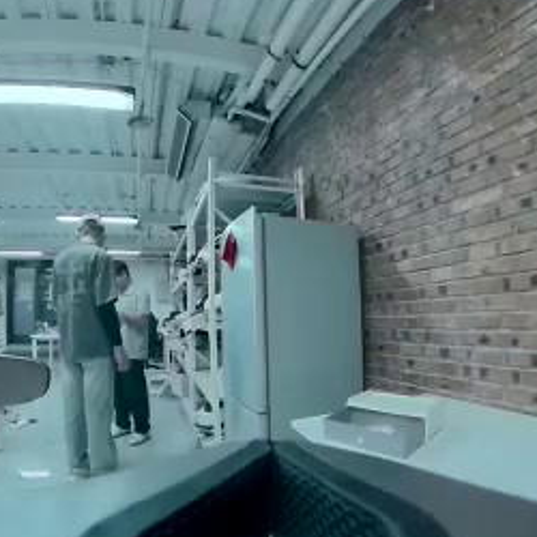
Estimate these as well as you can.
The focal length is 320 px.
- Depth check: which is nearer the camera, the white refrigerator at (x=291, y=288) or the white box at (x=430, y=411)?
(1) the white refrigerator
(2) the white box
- (2) the white box
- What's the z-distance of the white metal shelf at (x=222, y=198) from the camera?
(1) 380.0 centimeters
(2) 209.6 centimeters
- (2) 209.6 centimeters
